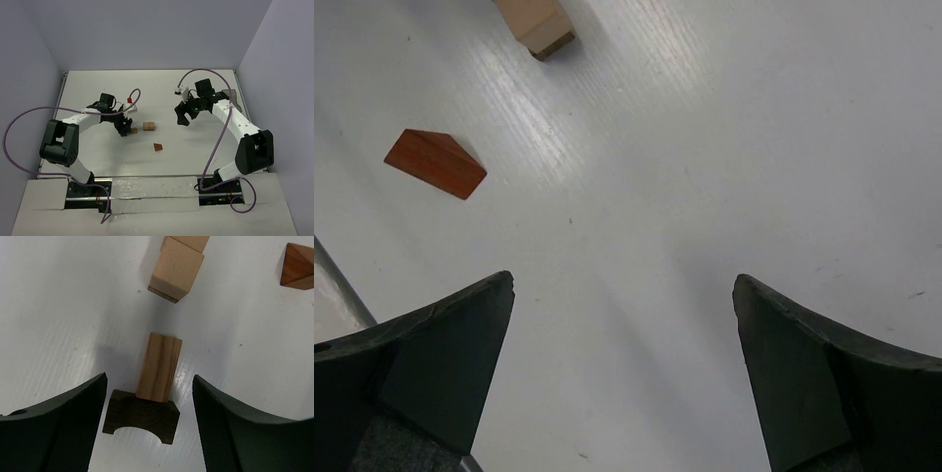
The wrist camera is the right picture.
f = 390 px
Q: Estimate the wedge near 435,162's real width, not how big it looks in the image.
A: The width across the wedge near 435,162 works out to 3.8 cm.
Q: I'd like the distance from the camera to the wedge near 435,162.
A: The distance between the camera and the wedge near 435,162 comes out to 26.2 cm.
